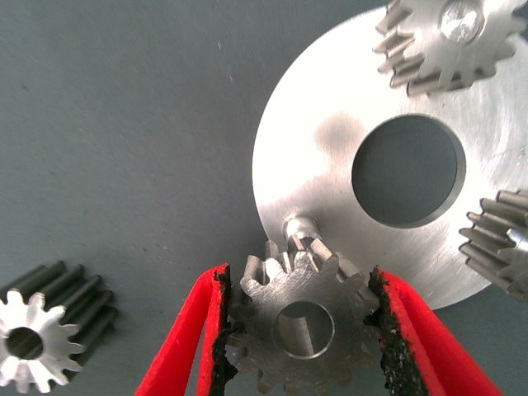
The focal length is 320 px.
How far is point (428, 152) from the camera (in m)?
0.14
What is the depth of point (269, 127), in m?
0.14
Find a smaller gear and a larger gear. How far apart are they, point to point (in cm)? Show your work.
Smaller gear: at (496, 249), depth ≈ 13.0 cm
Larger gear: at (305, 336), depth ≈ 8.7 cm
Offset across the image ≈ 8.4 cm
Depth offset = 13.0 − 8.7 = 4.3 cm
Distance = √(offset across the image² + depth offset²) = √(8.4² + 4.3²) = 9.4 cm
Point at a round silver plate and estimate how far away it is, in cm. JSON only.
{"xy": [332, 98], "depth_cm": 13.4}
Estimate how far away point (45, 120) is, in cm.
14.2
